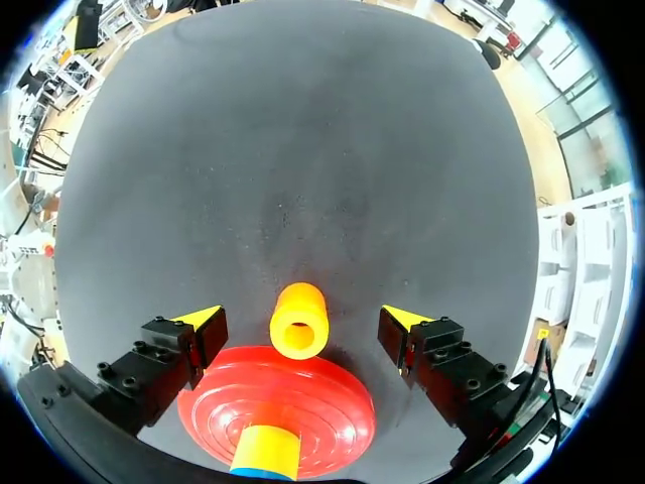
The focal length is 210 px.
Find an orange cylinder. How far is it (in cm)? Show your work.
Pixel: (298, 327)
Edges: (271, 321), (328, 321)
Span in pixels = 328 - 271 = 57 px
True span ~ 2.5 cm
Distance = focal length * true span / span in pixels = 210 * 2.5 / 57 = 9.2 cm
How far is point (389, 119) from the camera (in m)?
0.144
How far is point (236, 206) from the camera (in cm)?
14.1
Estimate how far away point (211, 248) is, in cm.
13.9
